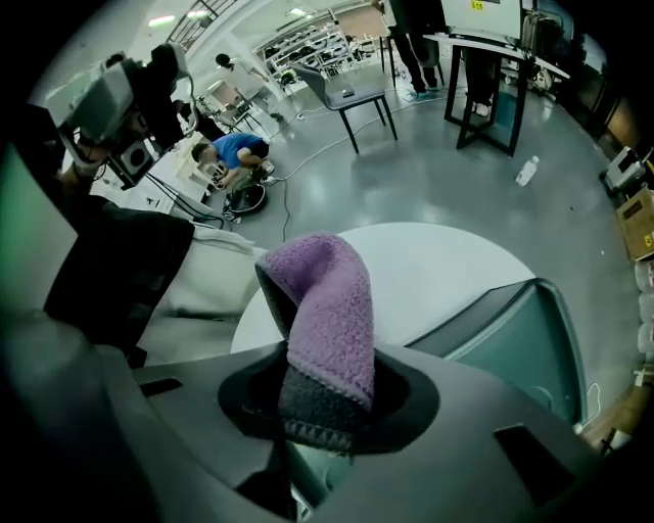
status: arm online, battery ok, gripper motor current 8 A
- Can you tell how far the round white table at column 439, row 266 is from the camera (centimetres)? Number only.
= 15.7
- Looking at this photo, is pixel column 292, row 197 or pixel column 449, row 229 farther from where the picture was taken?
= pixel column 292, row 197
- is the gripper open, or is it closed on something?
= closed on something
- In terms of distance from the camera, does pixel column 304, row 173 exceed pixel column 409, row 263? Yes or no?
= Yes
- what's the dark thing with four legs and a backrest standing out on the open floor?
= a chair
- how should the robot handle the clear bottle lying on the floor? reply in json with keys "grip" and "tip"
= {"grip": "gentle, around the middle", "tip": "avoid squeezing hard, since it could crush or roll away"}
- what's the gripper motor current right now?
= 8 A
